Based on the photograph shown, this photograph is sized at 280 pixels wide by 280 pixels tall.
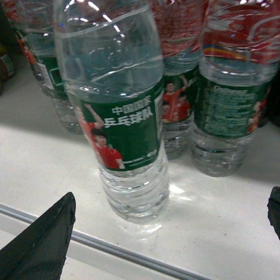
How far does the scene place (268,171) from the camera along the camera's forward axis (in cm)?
25.8

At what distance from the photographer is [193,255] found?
0.20 meters

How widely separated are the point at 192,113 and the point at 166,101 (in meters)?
0.04

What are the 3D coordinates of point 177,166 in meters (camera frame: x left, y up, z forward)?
(-0.044, -0.031, 0.273)

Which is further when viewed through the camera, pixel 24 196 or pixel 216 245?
pixel 24 196

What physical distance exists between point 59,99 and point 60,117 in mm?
36

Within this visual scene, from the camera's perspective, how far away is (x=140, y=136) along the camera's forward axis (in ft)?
0.46

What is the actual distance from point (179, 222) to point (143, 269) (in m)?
0.05

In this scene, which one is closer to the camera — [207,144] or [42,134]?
[207,144]

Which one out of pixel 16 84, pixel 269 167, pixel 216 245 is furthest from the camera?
pixel 16 84

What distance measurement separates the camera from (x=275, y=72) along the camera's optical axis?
0.18m

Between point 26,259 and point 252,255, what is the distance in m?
0.20

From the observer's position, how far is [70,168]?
28.8cm

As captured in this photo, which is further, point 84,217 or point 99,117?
point 84,217

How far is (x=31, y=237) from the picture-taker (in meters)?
0.07

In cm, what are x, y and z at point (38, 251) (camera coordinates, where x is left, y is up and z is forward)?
(3.1, -3.4, 7.1)

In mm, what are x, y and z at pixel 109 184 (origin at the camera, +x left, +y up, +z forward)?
(23, -34, 178)

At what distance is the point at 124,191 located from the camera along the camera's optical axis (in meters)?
0.18

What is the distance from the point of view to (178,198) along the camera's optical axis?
0.800 feet

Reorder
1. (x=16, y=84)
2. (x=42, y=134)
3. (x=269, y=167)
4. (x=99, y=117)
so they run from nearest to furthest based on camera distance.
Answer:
1. (x=99, y=117)
2. (x=269, y=167)
3. (x=42, y=134)
4. (x=16, y=84)

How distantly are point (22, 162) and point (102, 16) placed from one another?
250 mm

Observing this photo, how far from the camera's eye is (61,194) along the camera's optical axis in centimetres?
26.1
